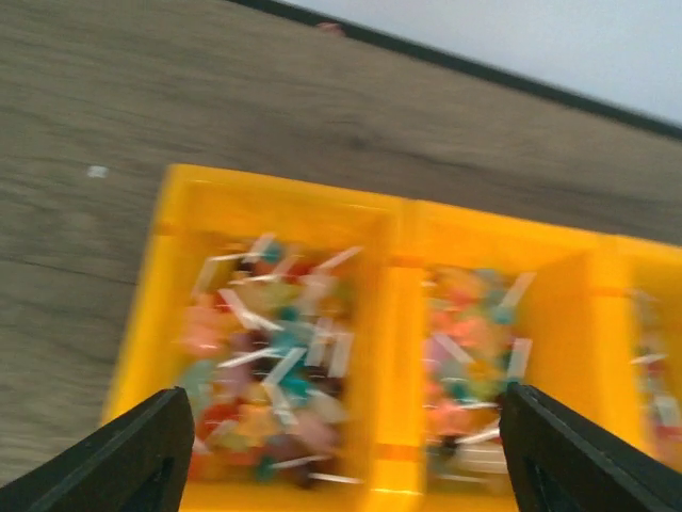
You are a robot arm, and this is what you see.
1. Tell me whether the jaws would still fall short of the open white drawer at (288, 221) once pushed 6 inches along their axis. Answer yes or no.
Can't see any open white drawer.
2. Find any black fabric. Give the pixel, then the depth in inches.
Not in this picture.
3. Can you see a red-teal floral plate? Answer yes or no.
No.
